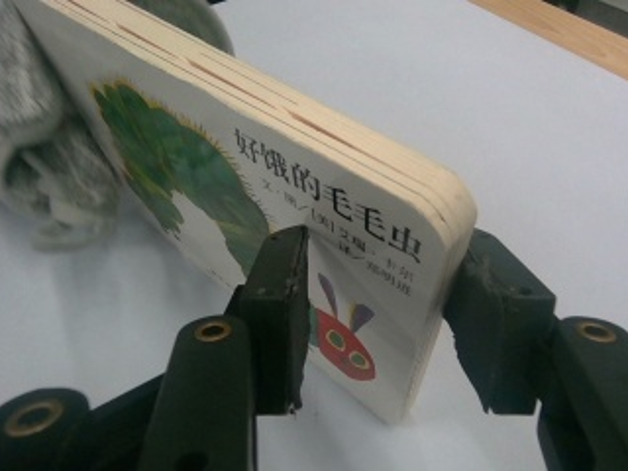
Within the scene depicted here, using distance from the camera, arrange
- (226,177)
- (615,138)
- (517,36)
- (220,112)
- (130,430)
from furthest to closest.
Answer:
(517,36)
(615,138)
(226,177)
(220,112)
(130,430)

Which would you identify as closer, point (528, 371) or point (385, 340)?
point (528, 371)

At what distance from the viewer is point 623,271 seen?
0.656 feet

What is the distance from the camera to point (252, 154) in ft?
0.293

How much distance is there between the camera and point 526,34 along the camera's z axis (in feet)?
1.132

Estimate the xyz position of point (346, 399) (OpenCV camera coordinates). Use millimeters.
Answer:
(14, 68, 176)

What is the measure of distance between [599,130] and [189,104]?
0.902 feet

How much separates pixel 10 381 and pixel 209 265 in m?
0.099

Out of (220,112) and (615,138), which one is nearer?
(220,112)

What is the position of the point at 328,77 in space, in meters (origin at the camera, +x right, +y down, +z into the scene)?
(0.012, -0.121, 0.325)

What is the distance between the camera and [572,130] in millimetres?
266

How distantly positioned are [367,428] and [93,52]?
15.8cm

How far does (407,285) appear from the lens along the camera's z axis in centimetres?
8.3

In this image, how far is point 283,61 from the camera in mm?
345

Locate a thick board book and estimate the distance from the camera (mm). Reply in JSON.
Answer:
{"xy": [258, 185], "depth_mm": 97}

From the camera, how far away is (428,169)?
7.2cm

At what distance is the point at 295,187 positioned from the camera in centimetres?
8.7

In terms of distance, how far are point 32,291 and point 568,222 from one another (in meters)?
0.284
